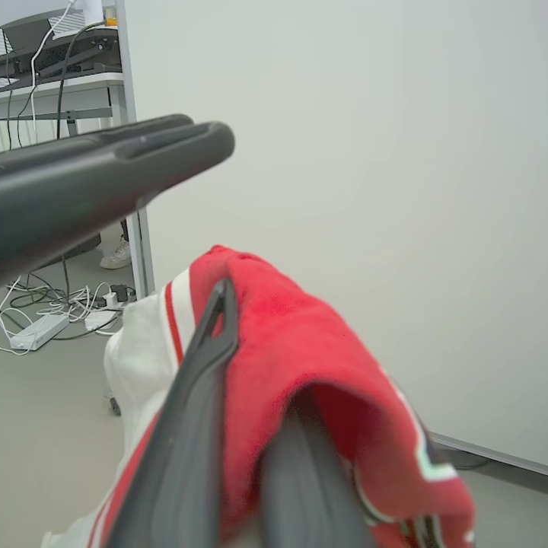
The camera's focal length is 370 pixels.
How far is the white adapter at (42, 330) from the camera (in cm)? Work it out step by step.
True size ~ 19.8 cm
Edges: (14, 349), (66, 315)
Size in pixels = sqrt((66 - 14)**2 + (349 - 315)**2) = 62 px
Depth = focal length * true size / size in pixels = 370 * 19.8 / 62 = 118.2 cm
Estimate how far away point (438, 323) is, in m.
0.635
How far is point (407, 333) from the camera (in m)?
0.667
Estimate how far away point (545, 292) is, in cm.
54.2
